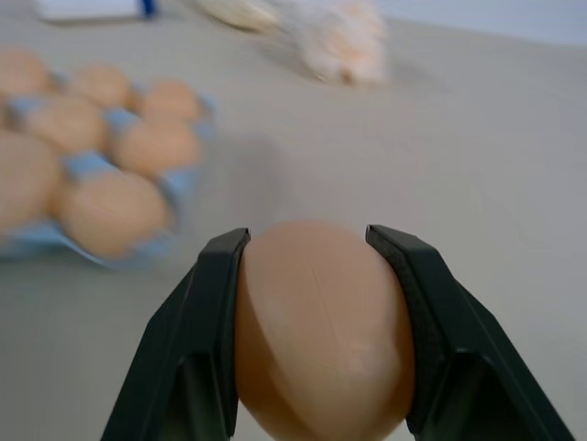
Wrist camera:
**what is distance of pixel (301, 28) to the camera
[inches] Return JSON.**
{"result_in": 15.3}

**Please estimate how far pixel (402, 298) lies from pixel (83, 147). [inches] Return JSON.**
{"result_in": 7.3}

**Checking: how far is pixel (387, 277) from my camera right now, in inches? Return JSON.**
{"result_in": 2.9}

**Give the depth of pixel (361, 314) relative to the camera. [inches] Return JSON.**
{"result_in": 2.5}

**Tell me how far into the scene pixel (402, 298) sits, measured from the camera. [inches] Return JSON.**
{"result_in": 2.8}

